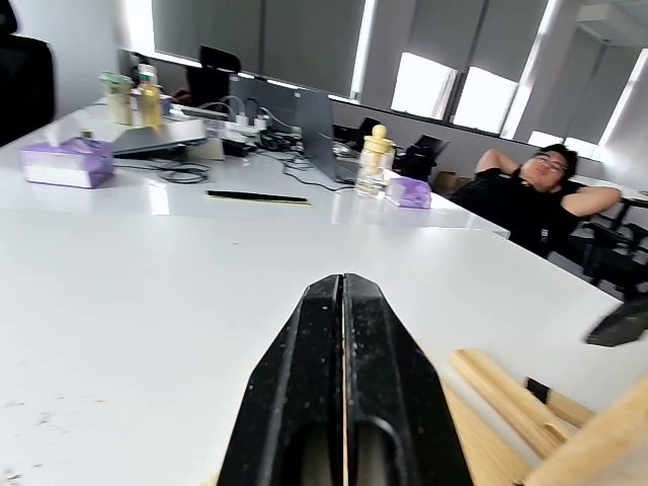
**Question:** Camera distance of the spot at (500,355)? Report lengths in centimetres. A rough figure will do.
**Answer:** 36 centimetres

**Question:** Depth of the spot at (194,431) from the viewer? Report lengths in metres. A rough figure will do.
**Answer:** 0.21 metres

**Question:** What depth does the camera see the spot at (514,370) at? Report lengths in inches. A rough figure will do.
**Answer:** 14 inches

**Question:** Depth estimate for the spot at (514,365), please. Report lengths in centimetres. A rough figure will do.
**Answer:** 35 centimetres

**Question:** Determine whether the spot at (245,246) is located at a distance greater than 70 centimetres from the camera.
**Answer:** no

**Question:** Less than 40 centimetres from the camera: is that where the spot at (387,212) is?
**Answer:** no

